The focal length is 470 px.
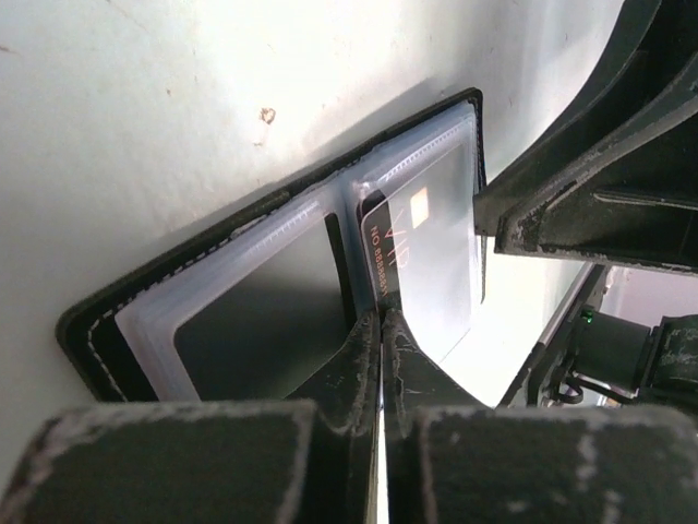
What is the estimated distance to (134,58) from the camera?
87mm

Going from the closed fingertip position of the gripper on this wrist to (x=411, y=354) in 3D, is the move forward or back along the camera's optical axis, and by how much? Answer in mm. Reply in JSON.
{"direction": "back", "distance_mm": 46}

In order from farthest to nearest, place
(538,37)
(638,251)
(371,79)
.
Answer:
(538,37) → (638,251) → (371,79)

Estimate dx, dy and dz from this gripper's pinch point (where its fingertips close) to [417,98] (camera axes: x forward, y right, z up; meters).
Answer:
(0.007, 0.012, 0.073)

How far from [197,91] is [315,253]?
1.98 inches

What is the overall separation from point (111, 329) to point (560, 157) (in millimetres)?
160

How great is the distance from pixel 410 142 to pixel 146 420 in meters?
0.128

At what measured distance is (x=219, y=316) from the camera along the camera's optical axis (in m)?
0.108

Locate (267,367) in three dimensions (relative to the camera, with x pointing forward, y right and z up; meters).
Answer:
(0.123, -0.021, -0.027)

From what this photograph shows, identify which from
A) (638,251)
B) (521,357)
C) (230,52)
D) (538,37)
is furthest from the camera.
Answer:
(521,357)

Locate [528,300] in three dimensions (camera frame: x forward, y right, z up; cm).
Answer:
(31.8, 12.6, -2.7)

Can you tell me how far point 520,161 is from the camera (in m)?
0.175

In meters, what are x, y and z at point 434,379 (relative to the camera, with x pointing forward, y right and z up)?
(0.088, 0.016, -0.022)

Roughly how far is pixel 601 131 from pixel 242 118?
0.141 m

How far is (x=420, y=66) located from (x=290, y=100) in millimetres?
58

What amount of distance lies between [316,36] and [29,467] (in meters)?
0.110

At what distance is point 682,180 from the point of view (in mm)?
154

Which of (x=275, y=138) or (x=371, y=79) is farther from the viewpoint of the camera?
(x=371, y=79)

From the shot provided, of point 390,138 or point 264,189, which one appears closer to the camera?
point 264,189

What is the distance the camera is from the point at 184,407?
3.5cm

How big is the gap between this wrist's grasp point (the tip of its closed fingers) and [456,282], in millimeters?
54

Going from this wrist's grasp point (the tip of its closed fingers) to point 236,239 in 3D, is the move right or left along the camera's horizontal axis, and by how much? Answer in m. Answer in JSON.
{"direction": "left", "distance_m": 0.037}

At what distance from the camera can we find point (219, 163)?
0.346 ft

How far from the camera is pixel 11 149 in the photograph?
0.077 meters

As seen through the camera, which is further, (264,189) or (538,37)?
(538,37)

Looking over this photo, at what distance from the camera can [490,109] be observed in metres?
0.199

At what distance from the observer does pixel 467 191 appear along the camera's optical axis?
0.582ft
